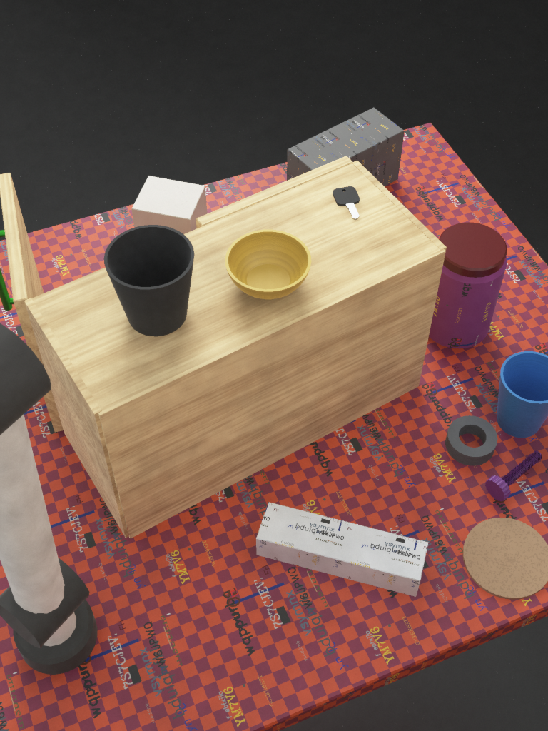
- Find the depth of the key at (347, 199). No need to be exact.
- It's about 1.04m away.
- Find the depth of the cup at (528, 385). No need to be exact.
- About 1.14m.
- How far is the coaster at (506, 558) from me, looking through this camera? No need to be exact.
- Roughly 1.03m.
- From where this photo was taken, how far away is the spot at pixel (448, 332)? No need to be exact.
- Depth: 1.19m.
- Which of these is closer to the viewer: the spot at pixel (148, 410) or the spot at pixel (484, 444)?
- The spot at pixel (148, 410) is closer to the camera.
- From where the camera stands, is the spot at pixel (429, 338) or the spot at pixel (238, 410) closer?
- The nearer one is the spot at pixel (238, 410).
- Find the distance between the spot at pixel (362, 530) and the camera. No need to be exact.
- Close to 1.01m.
- Estimate the real-world distance between the coaster at (506, 558) and the cup at (528, 385). No need to be exact.
- Just about 0.22m.
